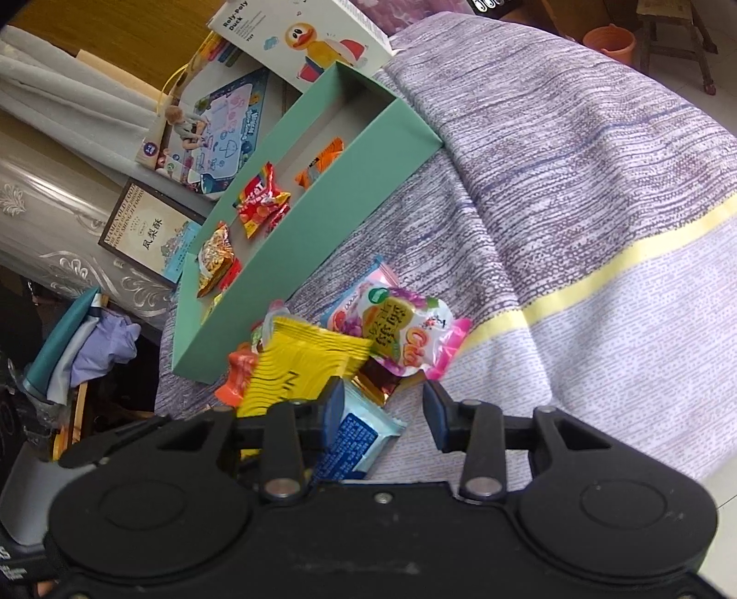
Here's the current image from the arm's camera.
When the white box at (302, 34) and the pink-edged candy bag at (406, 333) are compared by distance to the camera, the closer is the pink-edged candy bag.
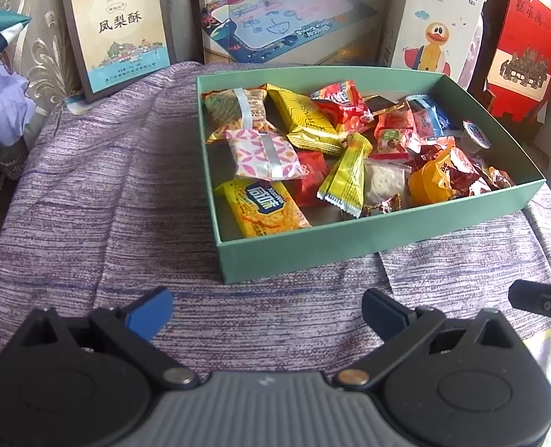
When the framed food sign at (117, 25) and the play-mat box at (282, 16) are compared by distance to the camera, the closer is the framed food sign.
